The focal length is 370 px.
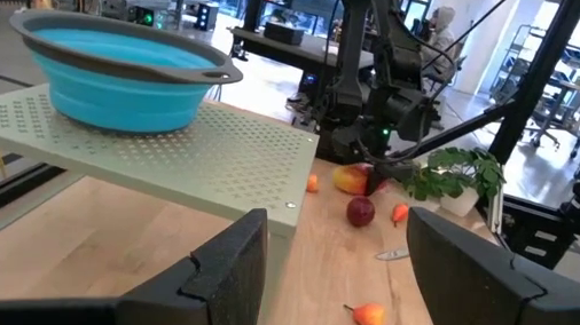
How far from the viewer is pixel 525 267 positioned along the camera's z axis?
0.067 m

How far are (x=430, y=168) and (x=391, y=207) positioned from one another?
0.125 m

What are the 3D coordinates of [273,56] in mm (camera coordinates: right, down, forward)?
(-56, -366, 1276)

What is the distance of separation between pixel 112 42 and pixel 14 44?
4.127m

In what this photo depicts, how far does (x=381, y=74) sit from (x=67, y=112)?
462mm

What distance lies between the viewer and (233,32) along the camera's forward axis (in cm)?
130.4

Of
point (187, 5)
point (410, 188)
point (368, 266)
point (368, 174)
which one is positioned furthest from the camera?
point (187, 5)

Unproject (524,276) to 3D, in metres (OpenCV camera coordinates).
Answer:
(0.041, 0.020, 0.064)

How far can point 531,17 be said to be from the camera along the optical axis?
4417 millimetres

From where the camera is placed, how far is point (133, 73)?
0.980ft

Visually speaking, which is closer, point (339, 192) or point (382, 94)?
point (382, 94)

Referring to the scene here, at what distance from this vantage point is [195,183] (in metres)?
0.311

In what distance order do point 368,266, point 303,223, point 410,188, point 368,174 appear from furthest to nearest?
point 410,188
point 368,174
point 303,223
point 368,266

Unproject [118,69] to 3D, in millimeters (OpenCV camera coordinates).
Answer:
(-136, -74, 295)

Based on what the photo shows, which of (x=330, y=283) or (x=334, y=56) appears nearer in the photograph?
(x=330, y=283)

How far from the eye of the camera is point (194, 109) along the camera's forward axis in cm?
37.7

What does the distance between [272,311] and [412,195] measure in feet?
1.470

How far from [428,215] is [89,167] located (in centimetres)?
28.3

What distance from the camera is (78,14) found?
1.386 feet

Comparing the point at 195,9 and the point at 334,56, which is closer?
the point at 334,56

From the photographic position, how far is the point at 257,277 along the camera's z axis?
0.092 metres

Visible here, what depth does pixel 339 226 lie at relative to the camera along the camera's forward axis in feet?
1.964

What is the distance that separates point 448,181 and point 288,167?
0.457m
